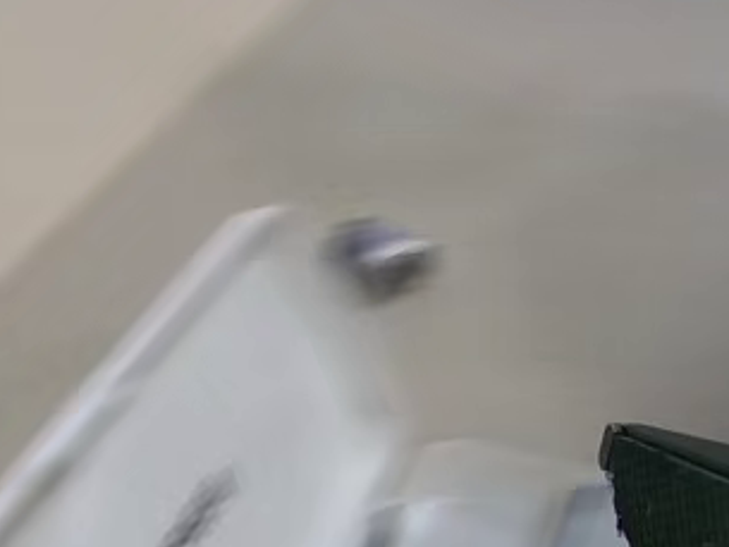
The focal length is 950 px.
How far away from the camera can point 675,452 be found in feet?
0.312

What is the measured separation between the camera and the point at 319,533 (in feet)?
0.883

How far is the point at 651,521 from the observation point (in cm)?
9.6

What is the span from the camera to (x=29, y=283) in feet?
1.430

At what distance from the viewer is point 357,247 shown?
0.412 m
